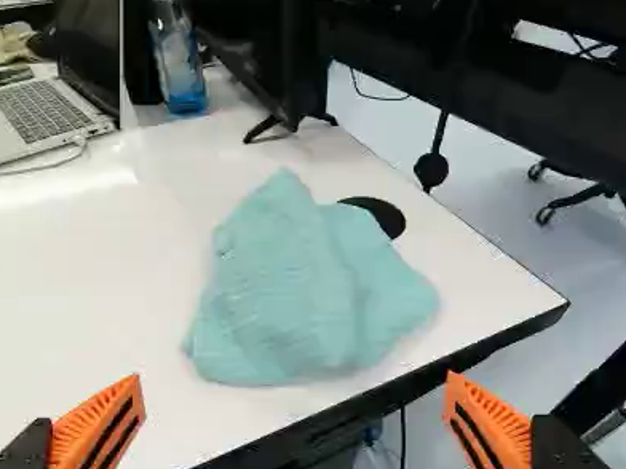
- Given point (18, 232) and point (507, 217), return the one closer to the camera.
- point (18, 232)
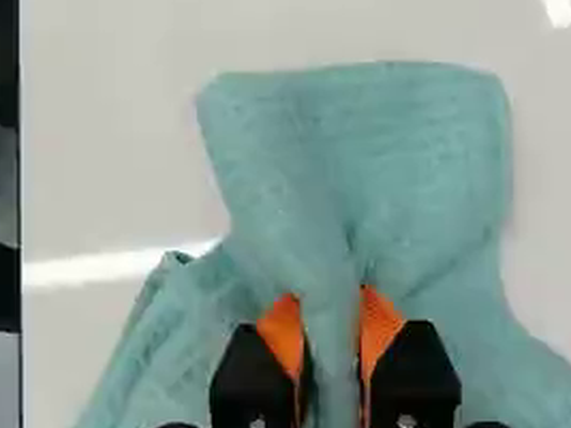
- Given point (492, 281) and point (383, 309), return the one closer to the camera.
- point (383, 309)
